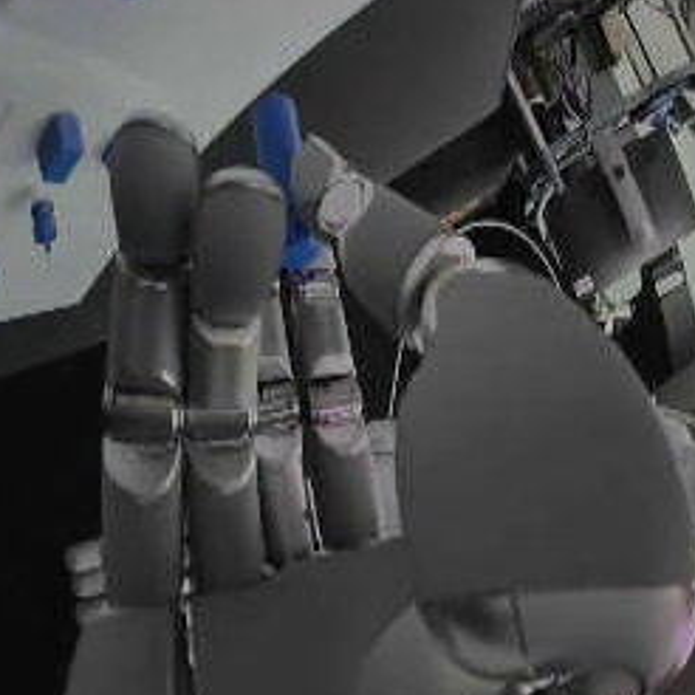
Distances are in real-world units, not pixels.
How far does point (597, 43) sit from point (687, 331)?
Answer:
300.4 centimeters.
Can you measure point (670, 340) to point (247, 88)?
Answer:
392.6 centimeters.
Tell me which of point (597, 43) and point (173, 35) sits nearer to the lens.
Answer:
Point (173, 35).
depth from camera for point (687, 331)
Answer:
262.3 centimeters.
